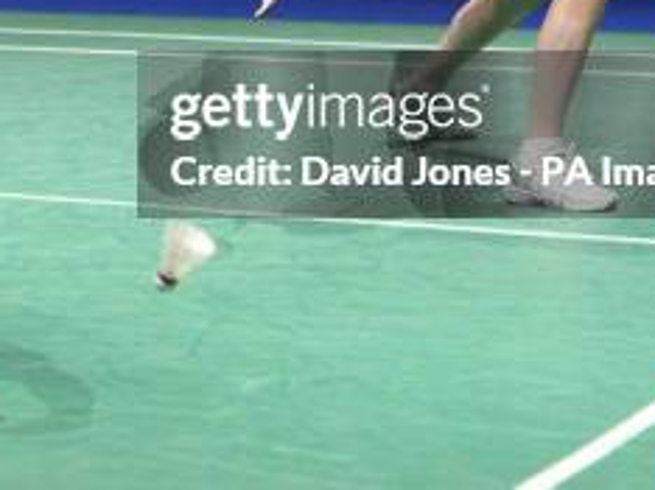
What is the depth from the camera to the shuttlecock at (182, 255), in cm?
583.6
